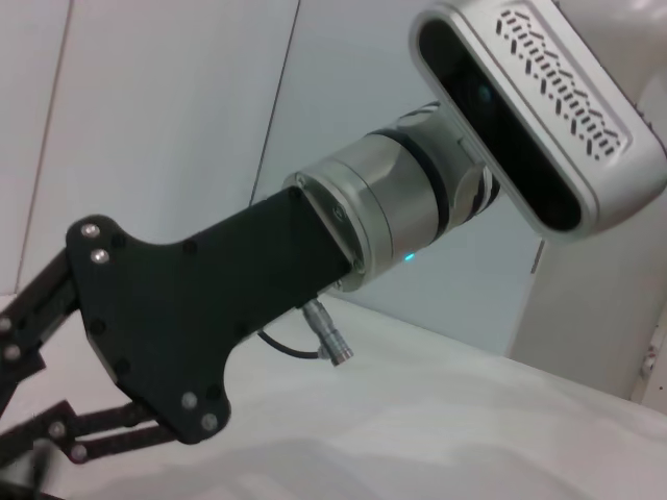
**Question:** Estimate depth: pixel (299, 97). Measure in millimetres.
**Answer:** About 838 mm.

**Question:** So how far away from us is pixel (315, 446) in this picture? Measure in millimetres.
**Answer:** About 425 mm.

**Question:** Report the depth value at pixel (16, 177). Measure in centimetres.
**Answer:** About 49 cm.

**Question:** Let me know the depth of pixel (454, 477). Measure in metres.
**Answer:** About 0.43 m.

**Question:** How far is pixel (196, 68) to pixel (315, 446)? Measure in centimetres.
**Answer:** About 41 cm.

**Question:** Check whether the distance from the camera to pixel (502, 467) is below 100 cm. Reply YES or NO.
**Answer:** YES.

